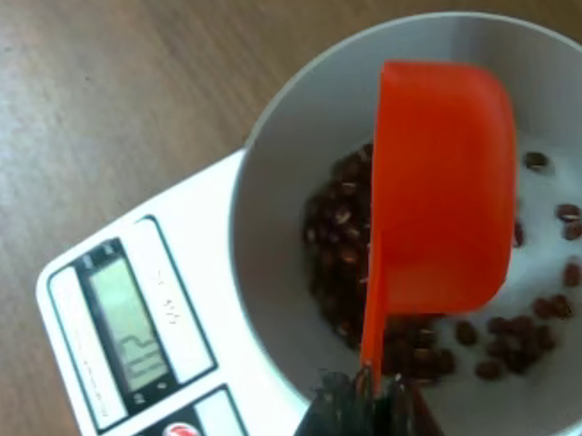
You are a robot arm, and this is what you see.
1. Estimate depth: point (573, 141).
about 6.7 in
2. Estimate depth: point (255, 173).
about 6.6 in
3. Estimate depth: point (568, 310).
about 6.7 in
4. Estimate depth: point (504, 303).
about 7.0 in
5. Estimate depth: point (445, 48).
about 6.5 in
